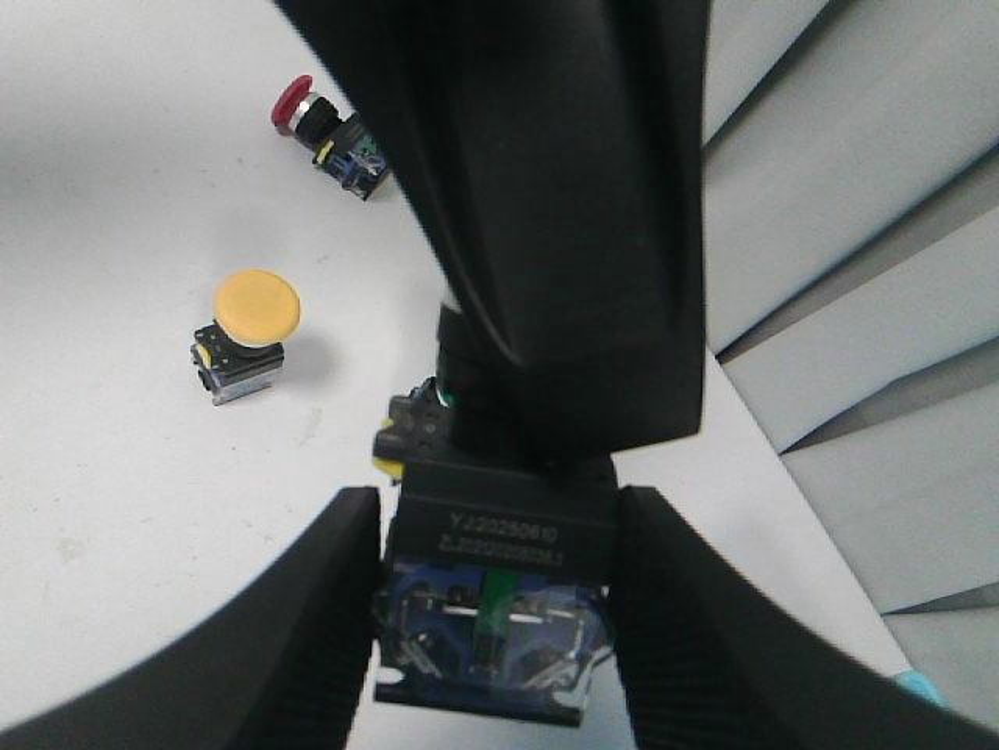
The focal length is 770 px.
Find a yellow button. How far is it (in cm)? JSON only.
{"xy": [258, 308], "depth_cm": 35.2}
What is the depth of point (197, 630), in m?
0.07
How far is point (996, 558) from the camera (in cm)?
44.9
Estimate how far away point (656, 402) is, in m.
0.09
